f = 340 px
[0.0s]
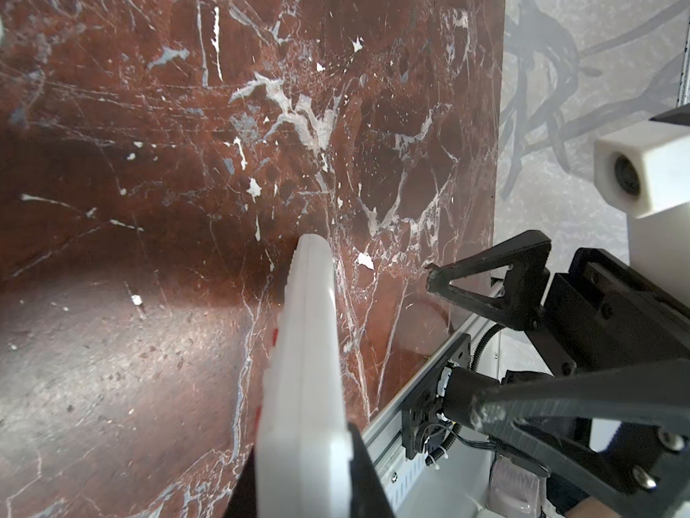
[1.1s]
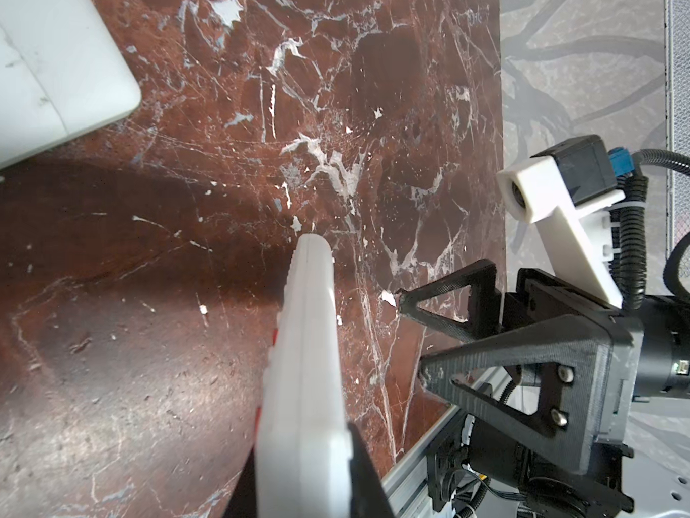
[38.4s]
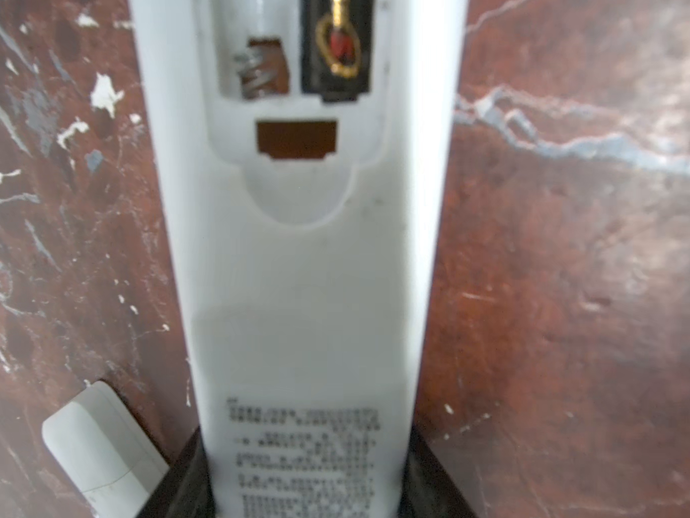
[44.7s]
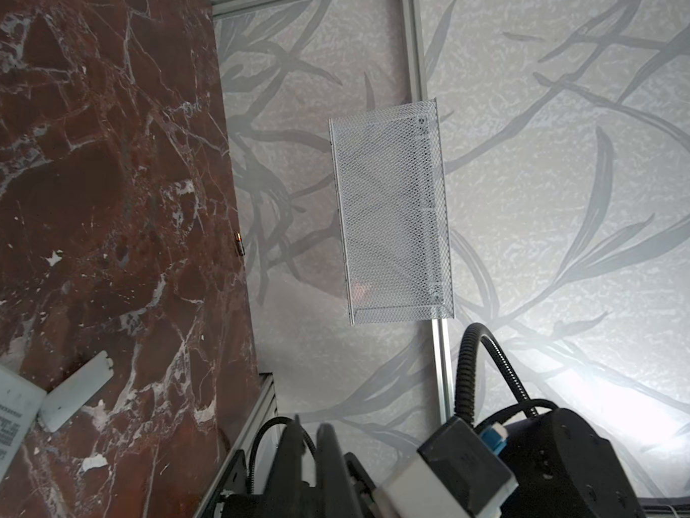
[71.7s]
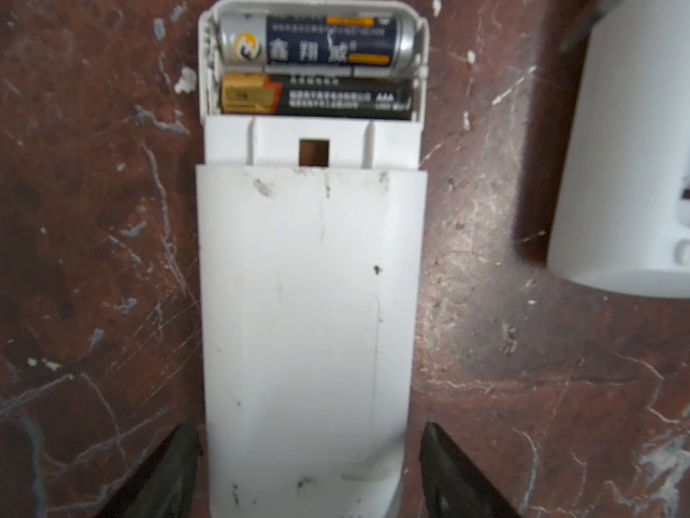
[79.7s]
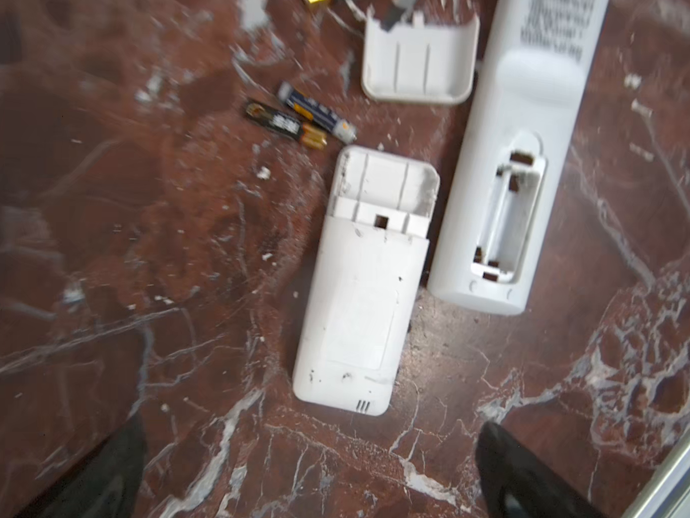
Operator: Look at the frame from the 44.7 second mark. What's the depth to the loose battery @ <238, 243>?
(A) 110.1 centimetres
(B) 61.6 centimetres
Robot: B
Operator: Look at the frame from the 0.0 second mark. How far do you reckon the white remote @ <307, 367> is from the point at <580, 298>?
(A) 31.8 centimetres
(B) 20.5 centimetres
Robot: B
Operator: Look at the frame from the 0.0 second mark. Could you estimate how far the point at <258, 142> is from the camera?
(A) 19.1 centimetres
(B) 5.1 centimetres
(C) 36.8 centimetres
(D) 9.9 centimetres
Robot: A
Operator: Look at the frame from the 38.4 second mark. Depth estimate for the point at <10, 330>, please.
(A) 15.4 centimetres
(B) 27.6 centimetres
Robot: A
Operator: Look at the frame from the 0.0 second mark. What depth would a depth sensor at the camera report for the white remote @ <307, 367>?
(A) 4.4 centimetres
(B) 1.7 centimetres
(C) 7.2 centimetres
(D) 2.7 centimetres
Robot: C
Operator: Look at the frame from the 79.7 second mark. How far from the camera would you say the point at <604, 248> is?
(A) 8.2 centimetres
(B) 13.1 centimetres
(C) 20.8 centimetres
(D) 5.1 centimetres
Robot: C
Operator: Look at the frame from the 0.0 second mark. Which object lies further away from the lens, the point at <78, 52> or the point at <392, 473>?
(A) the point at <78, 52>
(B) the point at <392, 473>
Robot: B
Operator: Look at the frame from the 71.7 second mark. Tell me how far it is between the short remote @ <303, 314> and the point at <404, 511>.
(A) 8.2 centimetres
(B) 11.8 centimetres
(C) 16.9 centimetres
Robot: A
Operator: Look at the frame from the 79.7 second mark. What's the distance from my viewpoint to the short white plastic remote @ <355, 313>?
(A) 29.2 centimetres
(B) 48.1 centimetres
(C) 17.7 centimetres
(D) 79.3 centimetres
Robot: C
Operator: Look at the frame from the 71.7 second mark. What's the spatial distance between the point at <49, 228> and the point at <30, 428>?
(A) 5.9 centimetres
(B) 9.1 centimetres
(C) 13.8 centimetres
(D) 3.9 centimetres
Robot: A
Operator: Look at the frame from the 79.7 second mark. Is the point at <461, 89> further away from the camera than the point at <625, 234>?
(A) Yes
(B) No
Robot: B
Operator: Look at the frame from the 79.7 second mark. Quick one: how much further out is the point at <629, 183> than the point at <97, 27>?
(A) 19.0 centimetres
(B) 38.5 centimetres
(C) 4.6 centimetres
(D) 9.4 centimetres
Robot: C
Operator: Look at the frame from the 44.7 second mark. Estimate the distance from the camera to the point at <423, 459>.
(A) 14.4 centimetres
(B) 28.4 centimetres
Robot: A
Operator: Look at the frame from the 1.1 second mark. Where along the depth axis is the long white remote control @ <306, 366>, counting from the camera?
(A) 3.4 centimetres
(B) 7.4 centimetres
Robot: B
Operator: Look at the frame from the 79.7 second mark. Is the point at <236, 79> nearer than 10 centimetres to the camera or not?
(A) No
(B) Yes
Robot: A
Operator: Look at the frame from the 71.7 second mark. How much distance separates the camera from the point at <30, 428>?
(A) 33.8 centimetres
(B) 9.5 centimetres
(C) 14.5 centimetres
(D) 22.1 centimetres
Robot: B
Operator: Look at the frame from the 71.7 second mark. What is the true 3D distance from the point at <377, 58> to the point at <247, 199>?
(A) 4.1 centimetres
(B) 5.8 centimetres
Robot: A
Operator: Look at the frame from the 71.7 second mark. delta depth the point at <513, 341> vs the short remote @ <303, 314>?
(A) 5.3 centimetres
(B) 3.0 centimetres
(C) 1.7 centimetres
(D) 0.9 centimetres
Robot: B
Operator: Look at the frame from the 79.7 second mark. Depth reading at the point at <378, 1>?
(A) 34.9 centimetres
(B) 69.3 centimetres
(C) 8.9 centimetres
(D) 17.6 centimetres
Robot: D
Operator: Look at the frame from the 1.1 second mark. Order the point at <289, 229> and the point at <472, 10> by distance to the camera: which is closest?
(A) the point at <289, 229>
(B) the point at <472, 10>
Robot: A
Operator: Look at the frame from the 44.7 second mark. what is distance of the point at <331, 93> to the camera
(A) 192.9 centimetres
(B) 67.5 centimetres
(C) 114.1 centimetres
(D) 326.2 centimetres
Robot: B
